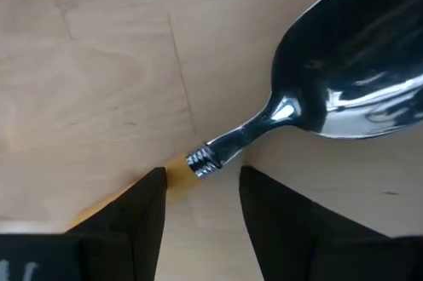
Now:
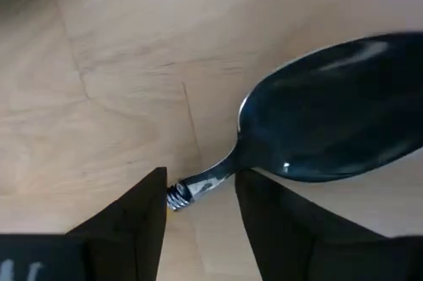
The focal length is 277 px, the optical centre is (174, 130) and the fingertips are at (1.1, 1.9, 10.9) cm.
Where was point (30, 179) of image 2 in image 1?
[20, 133]
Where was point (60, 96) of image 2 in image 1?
[43, 39]
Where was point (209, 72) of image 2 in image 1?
out of view
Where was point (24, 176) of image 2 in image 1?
[14, 131]
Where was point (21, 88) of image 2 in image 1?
[6, 33]
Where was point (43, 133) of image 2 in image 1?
[29, 82]
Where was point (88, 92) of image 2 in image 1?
[71, 32]
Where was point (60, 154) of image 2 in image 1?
[47, 104]
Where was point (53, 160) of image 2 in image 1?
[41, 111]
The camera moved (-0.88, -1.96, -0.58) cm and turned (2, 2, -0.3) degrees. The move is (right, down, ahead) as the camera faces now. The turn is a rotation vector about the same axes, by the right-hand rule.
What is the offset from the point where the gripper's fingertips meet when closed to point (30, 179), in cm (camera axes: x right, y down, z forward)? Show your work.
Match in image 1: (20, 133)
Lens distortion: small
Corrected for the turn = (20, 133) rotated by (-2, -2, 0.3) degrees = (7, 142)
Disparity in y = 142 − 179 = -37 px
Pixels from centre = 142 − 130 = 12 px
Depth = (focal length × move down − pixels from centre × move ahead) ÷ disparity = (277 × (-1.96) − 12 × (-0.58)) ÷ (-37) = (-542.92 − (-6.96)) ÷ (-37) = -535.96 ÷ (-37) = 14.5 cm
Right of the camera = (x − centre x) × depth ÷ focal length = (30 − 174) × 14.5 ÷ 277 = -7.5 cm
Down from the camera = (y − centre y) × depth ÷ focal length = (179 − 130) × 14.5 ÷ 277 = 2.6 cm
From the fingertips = (right, down, depth) − fingertips = (-7.5, 2.6, 14.5) − (1.1, 1.9, 10.9) = (-8.6, 0.7, 3.6) cm
Between the fingers? no
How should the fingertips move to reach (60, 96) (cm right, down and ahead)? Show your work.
Match in image 1: (43, 39)
Lens distortion: small
Corrected for the turn = (43, 39) rotated by (-2, -2, 0.3) degrees = (33, 47)
Disparity in y = 47 − 96 = -49 px
Pixels from centre = 47 − 130 = -83 px
Depth = (focal length × move down − pixels from centre × move ahead) ÷ disparity = (277 × (-1.96) − (-83) × (-0.58)) ÷ (-49) = (-542.92 − 48.14) ÷ (-49) = -591.06 ÷ (-49) = 12.1 cm
Right of the camera = (x − centre x) × depth ÷ focal length = (60 − 174) × 12.1 ÷ 277 = -5.0 cm
Down from the camera = (y − centre y) × depth ÷ focal length = (96 − 130) × 12.1 ÷ 277 = -1.5 cm
From the fingertips = (right, down, depth) − fingertips = (-5.0, -1.5, 12.1) − (1.1, 1.9, 10.9) = (-6.1, -3.4, 1.2) cm
Between the fingers? no
